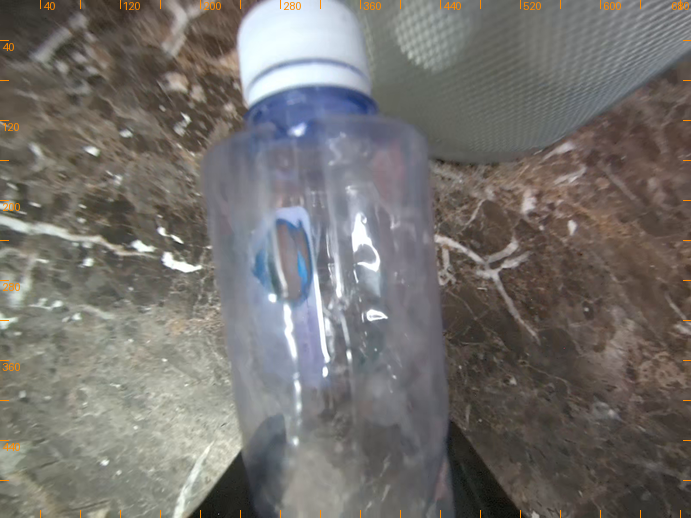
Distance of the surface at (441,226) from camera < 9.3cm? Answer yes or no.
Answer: No.
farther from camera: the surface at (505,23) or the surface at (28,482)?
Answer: The surface at (28,482).
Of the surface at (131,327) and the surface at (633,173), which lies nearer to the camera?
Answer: The surface at (131,327).
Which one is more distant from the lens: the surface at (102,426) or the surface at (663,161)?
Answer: The surface at (663,161).
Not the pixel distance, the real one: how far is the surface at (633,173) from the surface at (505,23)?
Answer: 16.1cm.
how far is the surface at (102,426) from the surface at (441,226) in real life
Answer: 20.6cm.
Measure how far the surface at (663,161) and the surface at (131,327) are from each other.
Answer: 33.7cm.
